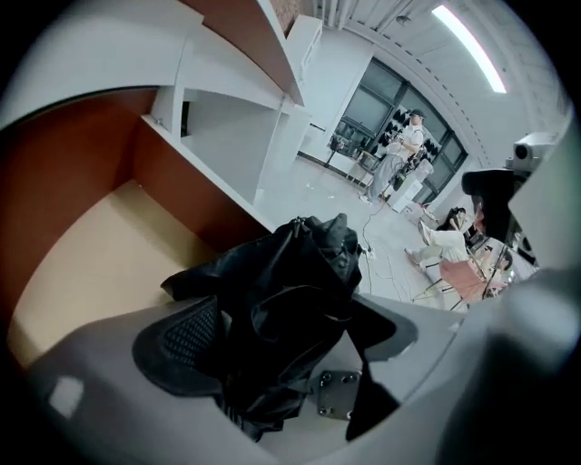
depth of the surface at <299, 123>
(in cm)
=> 133.3 centimeters from the camera.
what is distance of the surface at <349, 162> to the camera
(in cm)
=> About 257.9 centimeters from the camera.
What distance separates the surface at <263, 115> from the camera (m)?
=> Somewhere near 0.455 meters.
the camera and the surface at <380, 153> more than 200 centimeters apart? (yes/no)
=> Yes
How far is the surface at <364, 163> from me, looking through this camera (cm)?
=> Approximately 245.8 centimeters.
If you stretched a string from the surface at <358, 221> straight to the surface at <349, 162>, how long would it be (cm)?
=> It comes to 179.6 centimeters.
